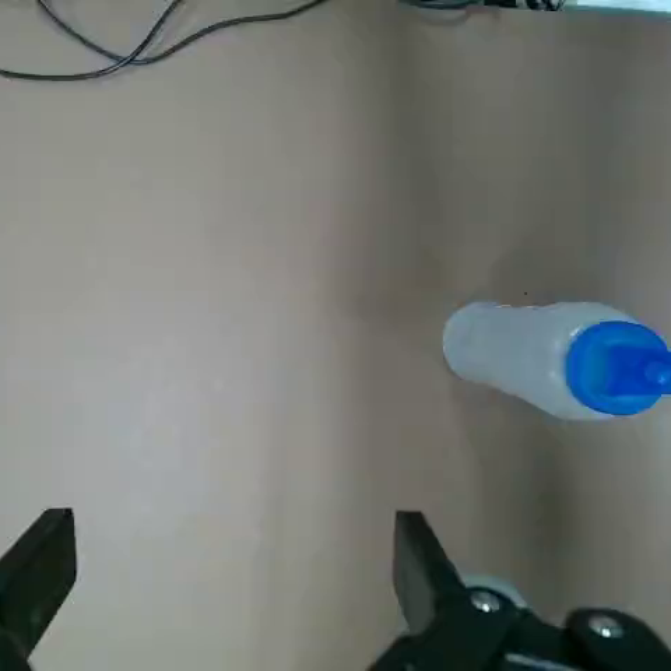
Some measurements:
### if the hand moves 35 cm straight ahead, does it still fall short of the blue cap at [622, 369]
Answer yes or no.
no

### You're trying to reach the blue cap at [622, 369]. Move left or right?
right

